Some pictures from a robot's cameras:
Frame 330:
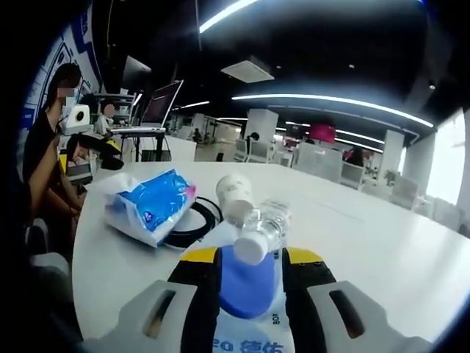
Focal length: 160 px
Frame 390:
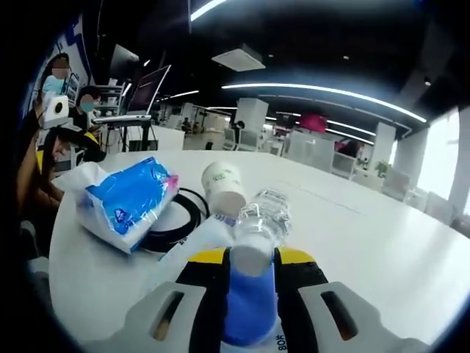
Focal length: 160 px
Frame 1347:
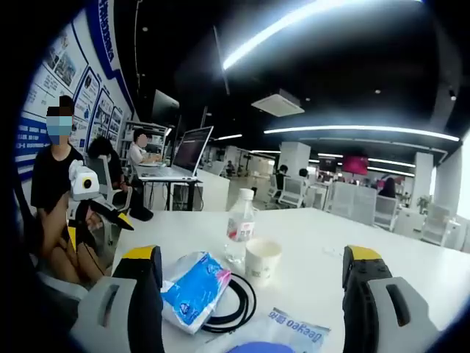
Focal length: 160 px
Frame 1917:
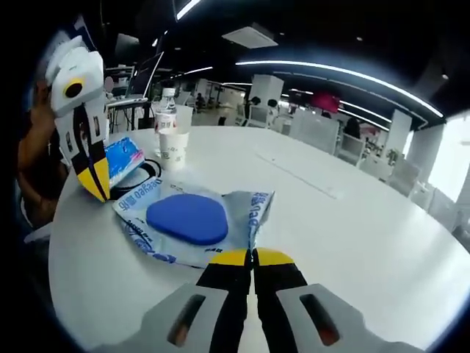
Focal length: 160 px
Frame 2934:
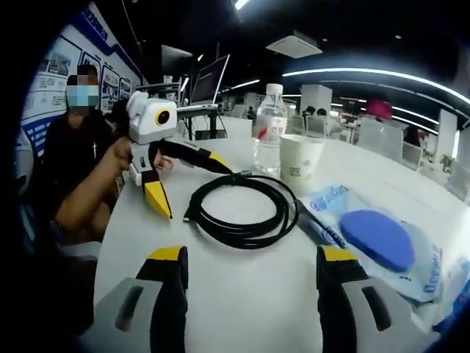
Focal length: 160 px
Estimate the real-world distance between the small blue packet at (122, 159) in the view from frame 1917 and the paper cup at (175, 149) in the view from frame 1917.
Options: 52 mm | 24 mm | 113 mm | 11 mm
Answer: 113 mm
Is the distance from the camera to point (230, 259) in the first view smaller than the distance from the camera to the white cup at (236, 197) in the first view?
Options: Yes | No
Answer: Yes
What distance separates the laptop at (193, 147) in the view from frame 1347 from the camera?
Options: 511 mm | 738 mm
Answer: 738 mm
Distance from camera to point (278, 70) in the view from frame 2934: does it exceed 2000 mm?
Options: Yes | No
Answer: Yes
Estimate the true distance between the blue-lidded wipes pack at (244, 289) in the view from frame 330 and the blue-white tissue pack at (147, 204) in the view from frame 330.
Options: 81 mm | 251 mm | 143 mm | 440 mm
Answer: 143 mm
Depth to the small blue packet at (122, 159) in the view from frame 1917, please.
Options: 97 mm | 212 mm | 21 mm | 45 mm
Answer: 212 mm
